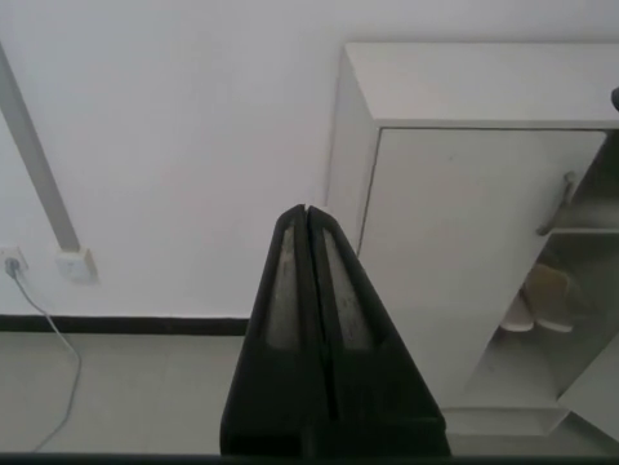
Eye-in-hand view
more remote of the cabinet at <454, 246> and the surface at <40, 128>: the surface at <40, 128>
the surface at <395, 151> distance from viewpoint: 53.8 cm
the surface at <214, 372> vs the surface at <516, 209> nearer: the surface at <516, 209>
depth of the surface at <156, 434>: 106.3 cm
